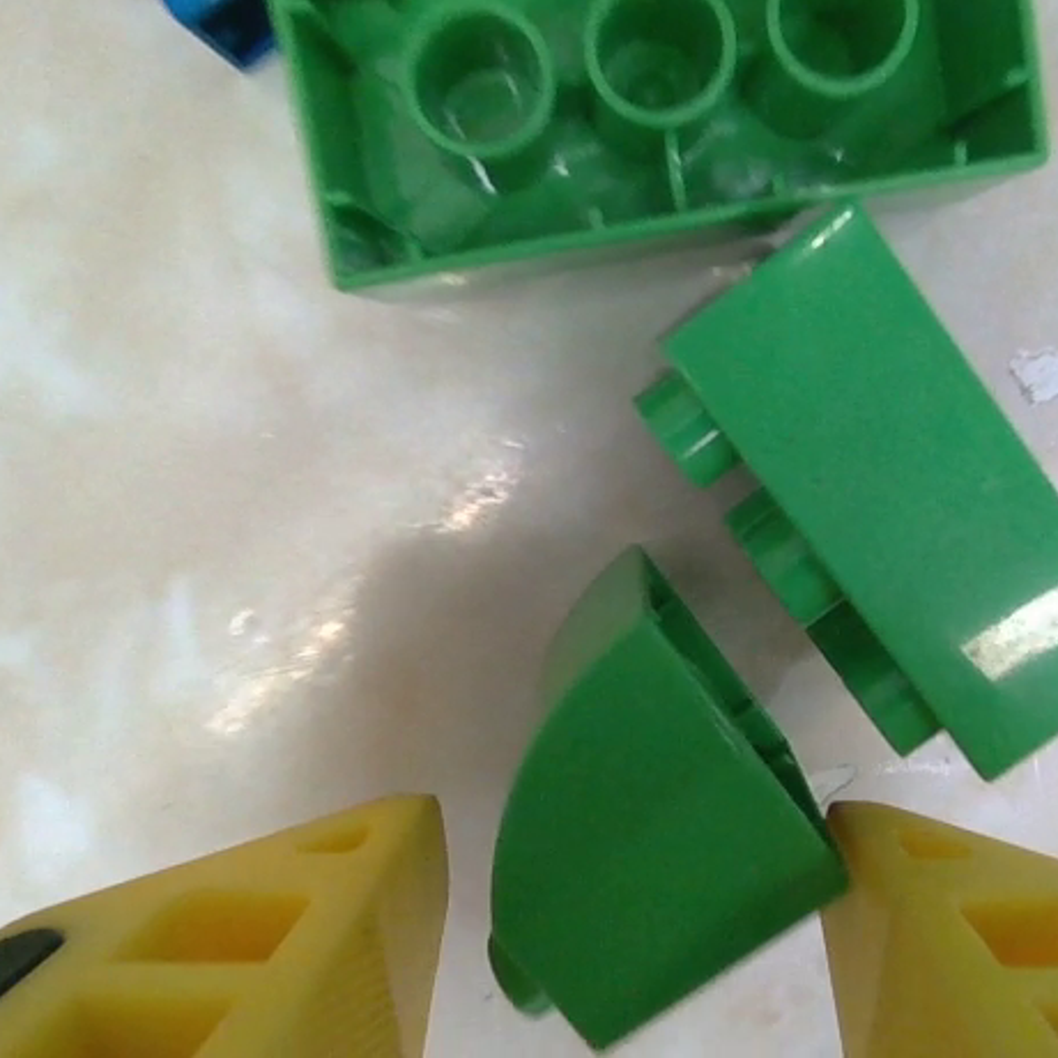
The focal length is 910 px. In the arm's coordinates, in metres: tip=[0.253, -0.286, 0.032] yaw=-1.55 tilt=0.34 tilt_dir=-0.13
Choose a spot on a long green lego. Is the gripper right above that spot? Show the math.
Long green lego: at (905, 527)
Where the gripper would land: (634, 843)
Offset right in the picture ≈ 0.021 m
Offset up in the picture ≈ 0.036 m
Picture right, in the arm's axes = (cos(yaw), sin(yaw)) = (cos(-1.55), sin(-1.55)) = (0.021, -1.000)
Picture up, in the arm's axes = (-sin(yaw), cos(yaw)) = (1.000, 0.021)
Move = offset right × picture right + offset up × picture up = 0.021 × (0.021, -1.000) + 0.036 × (1.000, 0.021) = (0.036, -0.020) m
New position = tip + move = (0.253, -0.286) + (0.036, -0.020) = (0.289, -0.306) m
Distance to move = √(0.036² + (-0.020)²) = 0.041 m
Lined up (within 0.02 m)? 0.041 ≥ 0.02, so no
